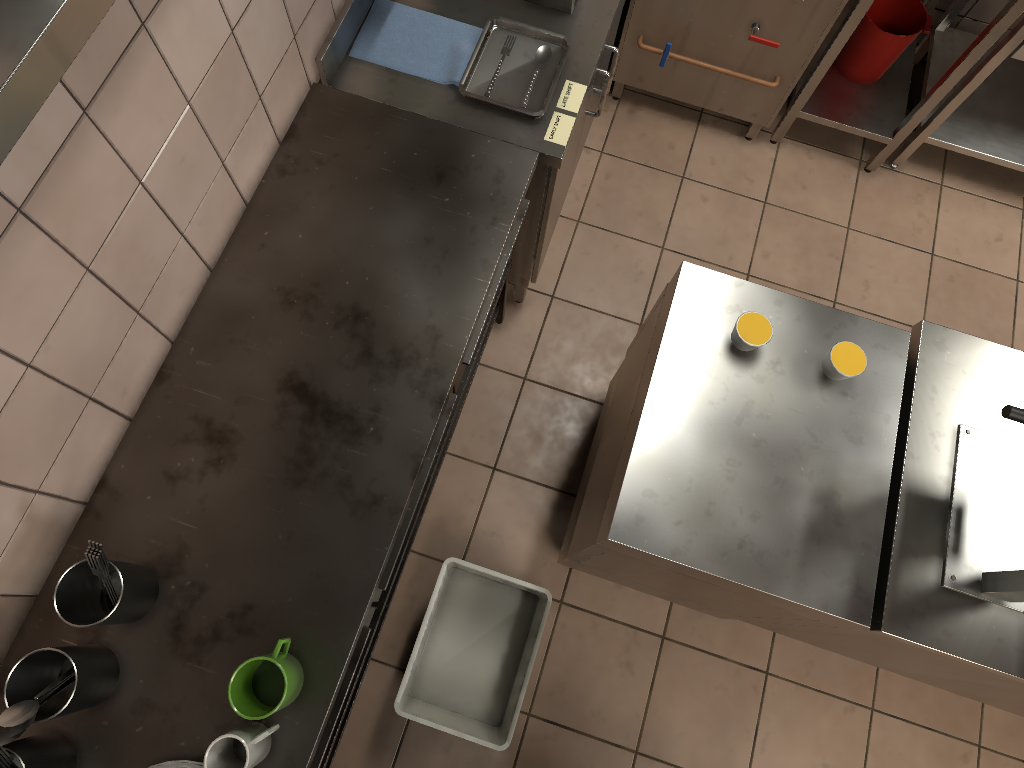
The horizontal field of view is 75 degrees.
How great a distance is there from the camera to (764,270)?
2.482 m

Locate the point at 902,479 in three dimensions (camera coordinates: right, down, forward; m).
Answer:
(0.791, 0.194, 1.341)

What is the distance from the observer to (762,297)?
1.454 meters

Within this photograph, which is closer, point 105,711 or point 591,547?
point 105,711

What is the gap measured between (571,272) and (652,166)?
580 mm

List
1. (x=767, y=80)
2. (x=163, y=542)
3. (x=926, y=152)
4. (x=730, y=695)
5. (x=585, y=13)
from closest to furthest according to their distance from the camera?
(x=163, y=542) < (x=585, y=13) < (x=730, y=695) < (x=767, y=80) < (x=926, y=152)

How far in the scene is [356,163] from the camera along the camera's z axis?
4.778 feet

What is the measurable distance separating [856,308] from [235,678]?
2.343 metres

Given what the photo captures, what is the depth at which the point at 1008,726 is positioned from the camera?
6.654 feet

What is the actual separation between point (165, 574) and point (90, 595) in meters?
0.114

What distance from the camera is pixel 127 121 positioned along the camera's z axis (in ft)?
3.292

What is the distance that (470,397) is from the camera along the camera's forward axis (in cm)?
226.2

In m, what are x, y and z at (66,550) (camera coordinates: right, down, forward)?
(-0.789, 0.295, 1.172)

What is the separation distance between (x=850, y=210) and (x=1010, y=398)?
1.400 metres

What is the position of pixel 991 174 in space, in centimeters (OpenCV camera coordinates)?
(194.2, -84.8, 268.0)

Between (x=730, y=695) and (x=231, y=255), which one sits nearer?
(x=231, y=255)

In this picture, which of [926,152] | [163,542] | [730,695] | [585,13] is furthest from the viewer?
[926,152]

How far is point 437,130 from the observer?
1.496m

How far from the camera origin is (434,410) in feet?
4.233

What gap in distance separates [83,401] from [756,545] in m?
1.238

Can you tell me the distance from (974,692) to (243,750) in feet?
5.923

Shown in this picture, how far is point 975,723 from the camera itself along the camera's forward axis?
2025 mm

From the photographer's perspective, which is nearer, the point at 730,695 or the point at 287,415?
the point at 287,415
